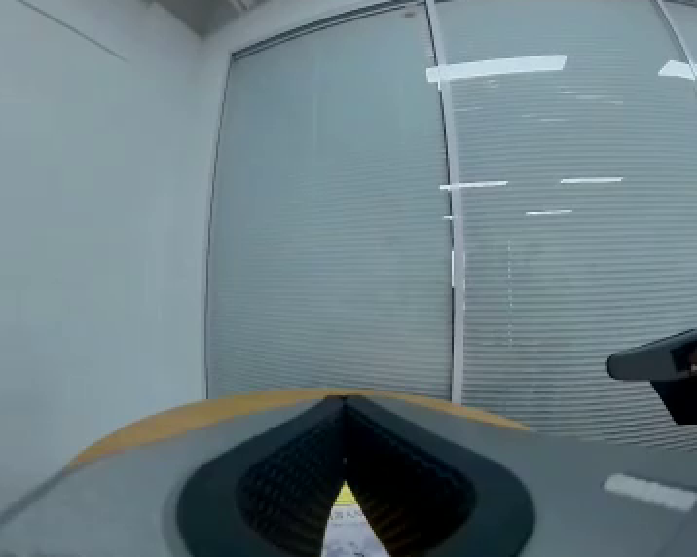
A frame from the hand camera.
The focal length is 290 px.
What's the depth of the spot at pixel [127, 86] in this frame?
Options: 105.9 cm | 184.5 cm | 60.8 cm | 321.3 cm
105.9 cm
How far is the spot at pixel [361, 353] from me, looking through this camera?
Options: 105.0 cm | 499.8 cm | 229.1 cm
105.0 cm
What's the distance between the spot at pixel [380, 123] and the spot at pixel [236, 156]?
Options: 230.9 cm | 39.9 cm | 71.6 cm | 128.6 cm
71.6 cm
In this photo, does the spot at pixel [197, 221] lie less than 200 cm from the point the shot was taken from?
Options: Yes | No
Yes
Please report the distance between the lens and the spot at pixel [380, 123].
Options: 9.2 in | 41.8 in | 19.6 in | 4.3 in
41.8 in
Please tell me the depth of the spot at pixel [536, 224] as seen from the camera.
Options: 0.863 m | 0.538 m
0.863 m
